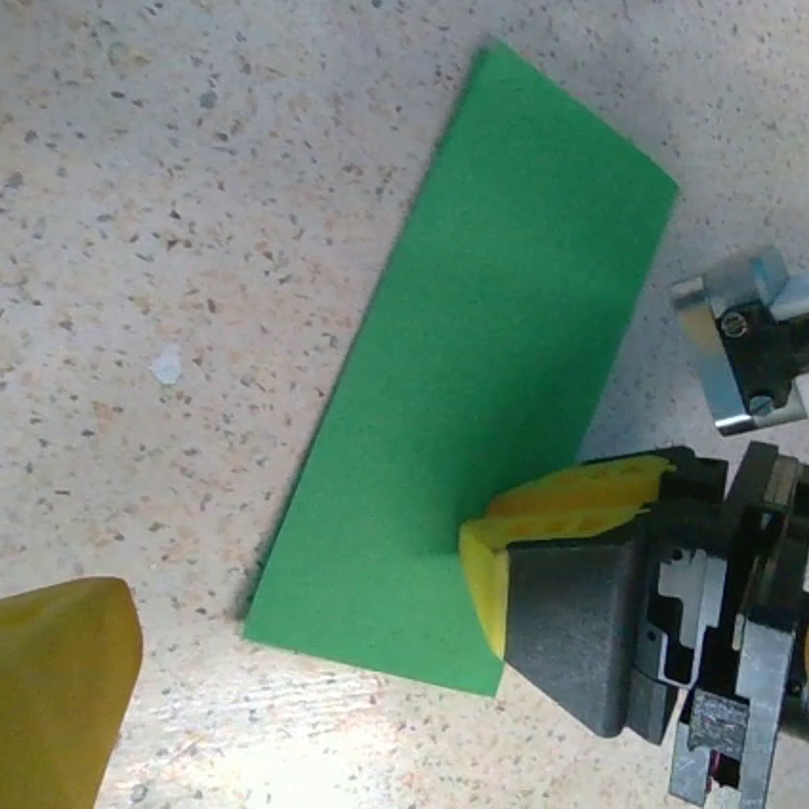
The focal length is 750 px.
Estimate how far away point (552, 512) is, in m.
0.225
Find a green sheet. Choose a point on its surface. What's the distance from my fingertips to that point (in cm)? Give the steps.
Where the fingertips would meet: pixel (469, 622), depth ≈ 9.3 cm
Green sheet: pixel (483, 352), depth ≈ 24.8 cm
Forward = object depth - fingertip depth = 24.8 - 9.3 = 15.5 cm
Right of the fingertips ≈ 0.7 cm
Down from the fingertips ≈ -3.4 cm
Straight-line distance = √(forward² + right² + down²) = √(15.5² + 0.7² + (-3.4)²) = 15.9 cm
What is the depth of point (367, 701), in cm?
22.6
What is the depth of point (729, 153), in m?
0.321
